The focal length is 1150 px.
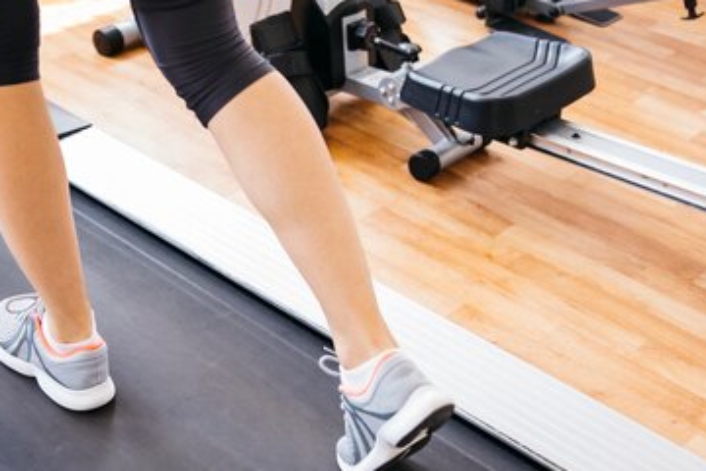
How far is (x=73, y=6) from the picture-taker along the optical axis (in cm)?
291

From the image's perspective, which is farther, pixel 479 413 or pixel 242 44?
pixel 479 413

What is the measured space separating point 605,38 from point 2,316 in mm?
1790

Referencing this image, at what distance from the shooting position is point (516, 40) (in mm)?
2058

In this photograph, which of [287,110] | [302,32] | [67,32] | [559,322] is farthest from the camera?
[67,32]

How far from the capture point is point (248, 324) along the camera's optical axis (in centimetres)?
158

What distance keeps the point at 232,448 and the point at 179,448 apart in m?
0.06

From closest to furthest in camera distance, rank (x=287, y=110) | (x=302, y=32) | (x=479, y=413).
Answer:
(x=287, y=110) < (x=479, y=413) < (x=302, y=32)

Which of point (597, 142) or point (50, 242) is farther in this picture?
point (597, 142)

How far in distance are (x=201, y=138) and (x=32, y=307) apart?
90 centimetres

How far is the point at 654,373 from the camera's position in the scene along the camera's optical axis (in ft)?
5.64

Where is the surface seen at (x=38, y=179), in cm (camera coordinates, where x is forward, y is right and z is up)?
(118, -33, 6)

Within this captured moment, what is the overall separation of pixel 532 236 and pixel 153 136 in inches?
30.8

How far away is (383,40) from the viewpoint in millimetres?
2337

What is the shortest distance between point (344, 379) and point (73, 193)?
0.87 metres

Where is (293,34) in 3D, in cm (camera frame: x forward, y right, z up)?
(225, -12, 39)

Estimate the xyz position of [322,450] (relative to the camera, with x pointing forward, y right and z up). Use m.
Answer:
(1.34, -0.04, -0.25)

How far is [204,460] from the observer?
52.0 inches

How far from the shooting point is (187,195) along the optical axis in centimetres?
187

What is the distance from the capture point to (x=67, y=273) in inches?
49.8

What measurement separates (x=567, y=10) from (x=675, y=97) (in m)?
0.41

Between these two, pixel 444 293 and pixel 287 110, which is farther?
pixel 444 293

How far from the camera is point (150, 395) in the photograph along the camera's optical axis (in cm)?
141
